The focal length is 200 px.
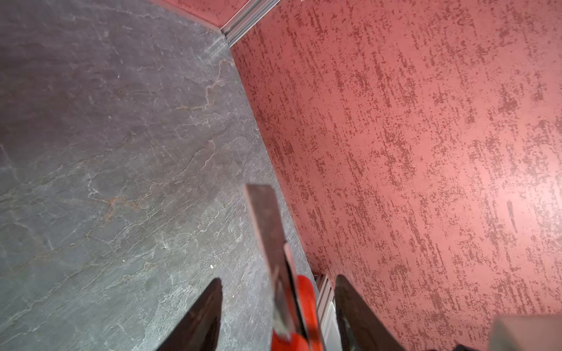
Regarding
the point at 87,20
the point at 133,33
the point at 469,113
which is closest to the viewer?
the point at 87,20

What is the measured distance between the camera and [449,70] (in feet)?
1.235

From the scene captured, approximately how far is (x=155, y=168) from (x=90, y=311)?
0.162 meters

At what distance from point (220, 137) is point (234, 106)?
3.92 inches

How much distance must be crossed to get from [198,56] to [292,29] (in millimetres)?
239

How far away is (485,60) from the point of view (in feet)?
1.153

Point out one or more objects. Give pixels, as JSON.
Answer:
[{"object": "utility knife", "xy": [267, 218]}]

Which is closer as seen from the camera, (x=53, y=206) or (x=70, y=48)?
(x=53, y=206)

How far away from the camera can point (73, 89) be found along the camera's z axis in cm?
23.0

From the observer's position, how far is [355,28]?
1.404 feet

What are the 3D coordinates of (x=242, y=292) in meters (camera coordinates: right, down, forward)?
(-0.064, 0.196, 0.350)

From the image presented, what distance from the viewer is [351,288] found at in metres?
0.083

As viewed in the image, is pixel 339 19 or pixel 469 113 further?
pixel 339 19

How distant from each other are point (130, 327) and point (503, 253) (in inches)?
25.93

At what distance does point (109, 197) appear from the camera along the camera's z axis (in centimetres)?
23.2

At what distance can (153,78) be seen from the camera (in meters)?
0.316

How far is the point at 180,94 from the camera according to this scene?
351mm

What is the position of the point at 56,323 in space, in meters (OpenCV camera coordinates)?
(-0.200, 0.126, 0.177)
